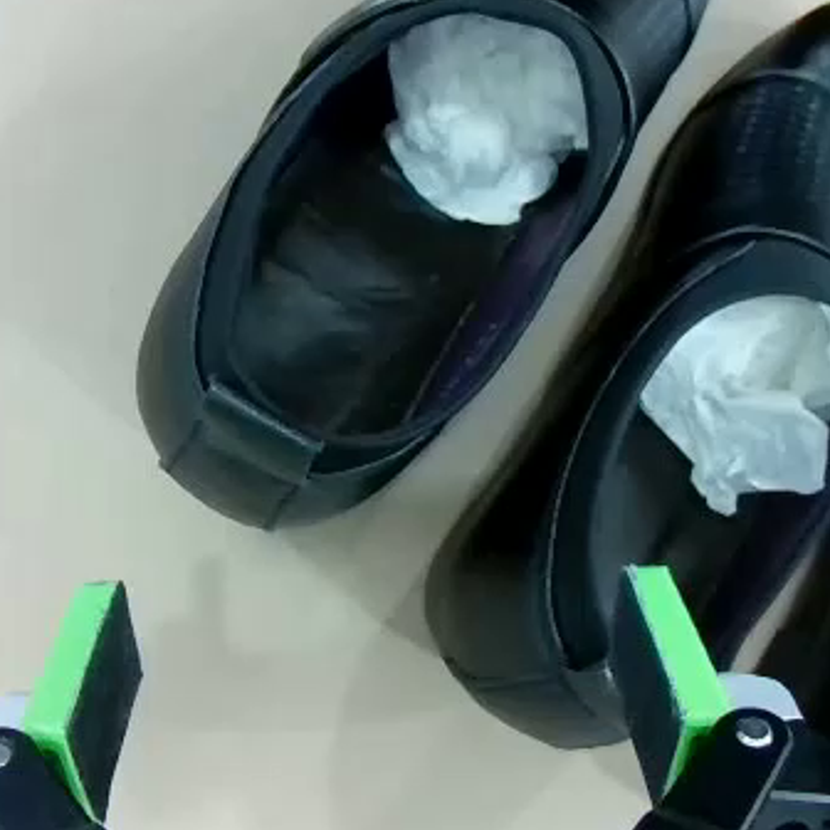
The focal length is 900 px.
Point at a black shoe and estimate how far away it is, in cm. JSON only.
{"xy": [329, 319], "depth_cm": 23.1}
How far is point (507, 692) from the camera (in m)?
0.20
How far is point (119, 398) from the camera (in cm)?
25.1
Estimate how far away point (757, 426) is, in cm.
22.1
